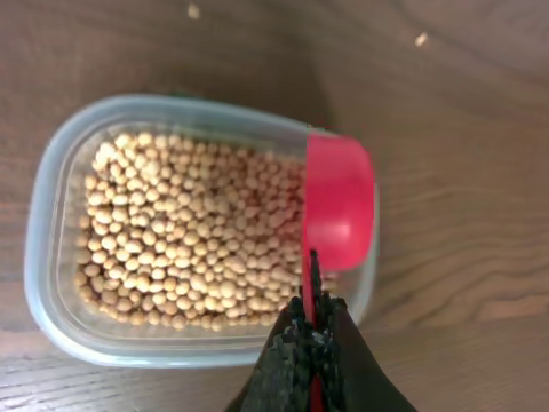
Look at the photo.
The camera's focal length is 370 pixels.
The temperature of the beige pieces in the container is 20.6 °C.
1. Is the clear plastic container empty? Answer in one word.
No
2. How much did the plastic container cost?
Can't tell from the photo.
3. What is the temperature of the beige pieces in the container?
The beige pieces are at 20.6 °C.
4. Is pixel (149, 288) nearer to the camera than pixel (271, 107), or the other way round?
pixel (149, 288)
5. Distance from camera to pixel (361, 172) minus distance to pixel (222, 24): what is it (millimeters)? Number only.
-110
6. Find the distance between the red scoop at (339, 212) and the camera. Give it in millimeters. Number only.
134
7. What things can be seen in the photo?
A clear plastic container of small round beige pieces, a red scoop, and black gripper fingers over a brown wooden surface.
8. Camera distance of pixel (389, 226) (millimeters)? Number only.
295
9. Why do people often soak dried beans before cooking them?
So they cook faster.
